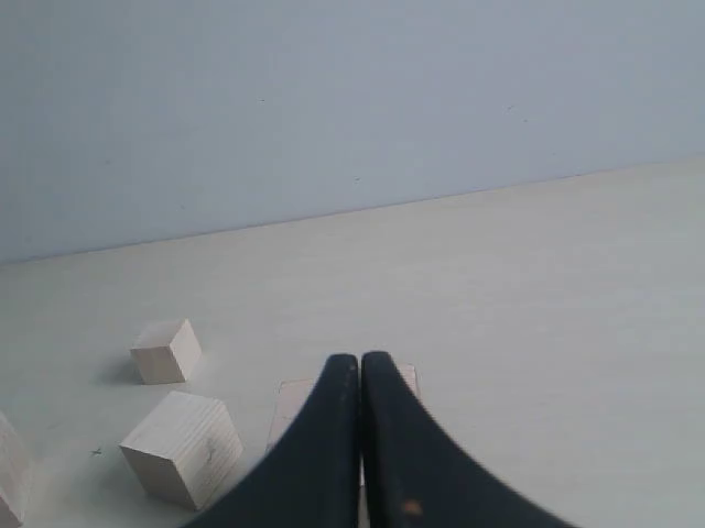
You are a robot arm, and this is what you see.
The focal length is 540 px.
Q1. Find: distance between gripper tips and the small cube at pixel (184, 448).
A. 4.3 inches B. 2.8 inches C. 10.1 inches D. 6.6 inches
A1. C

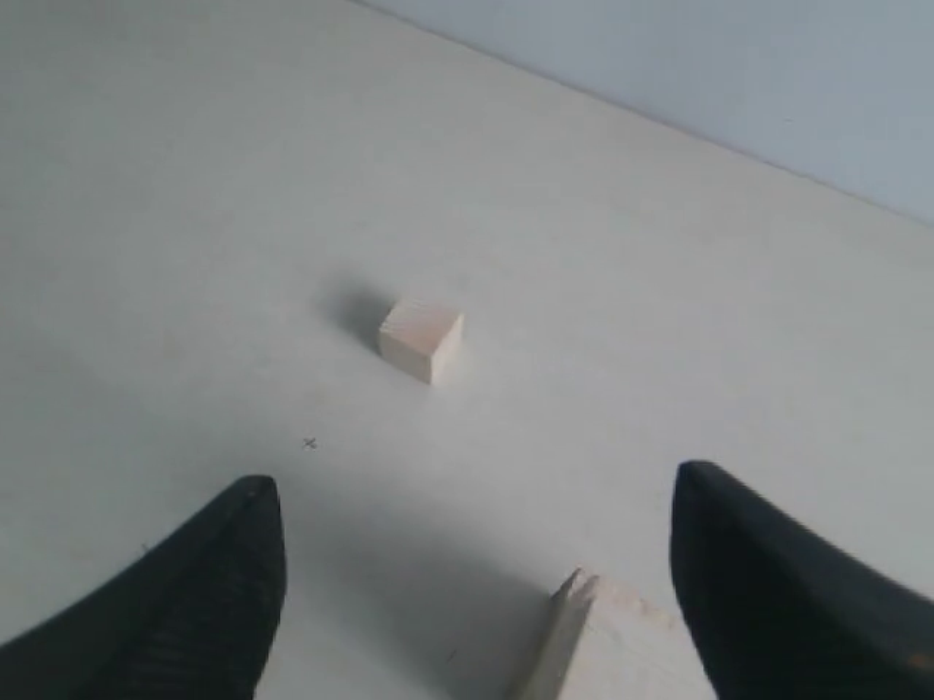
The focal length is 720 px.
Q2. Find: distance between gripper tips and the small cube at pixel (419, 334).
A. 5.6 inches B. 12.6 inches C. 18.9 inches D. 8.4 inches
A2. B

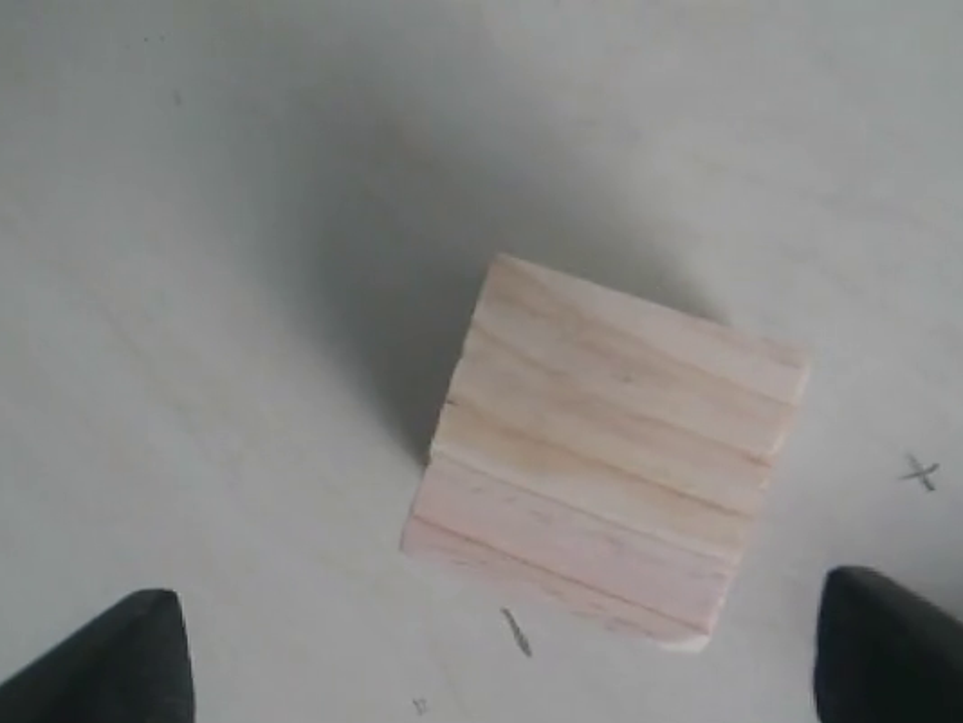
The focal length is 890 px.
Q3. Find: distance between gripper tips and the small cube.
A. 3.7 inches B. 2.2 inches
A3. B

